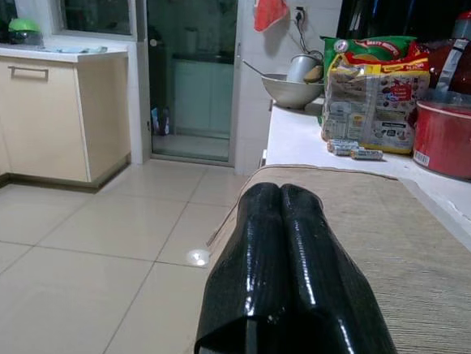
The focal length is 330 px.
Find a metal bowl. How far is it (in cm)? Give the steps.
Position in the image: (289, 94)
Endpoints: (264, 86), (315, 98)
Apparent span = √((315 − 264)² + (98 − 86)²) = 52 px
Real span ≈ 12.1 cm
Depth = focal length × real span / apparent span = 330 × 12.1 / 52 = 76.8 cm
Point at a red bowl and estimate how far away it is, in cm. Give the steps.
Position in the image: (460, 142)
Endpoints: (453, 175), (465, 109)
Apparent span = √((465 − 453)² + (175 − 109)²) = 67 px
Real span ≈ 8.8 cm
Depth = focal length × real span / apparent span = 330 × 8.8 / 67 = 43.3 cm
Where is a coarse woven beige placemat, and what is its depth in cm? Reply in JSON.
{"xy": [443, 301], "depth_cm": 21.3}
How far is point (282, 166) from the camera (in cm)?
41.6
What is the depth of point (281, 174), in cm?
39.5
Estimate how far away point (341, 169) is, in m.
0.42
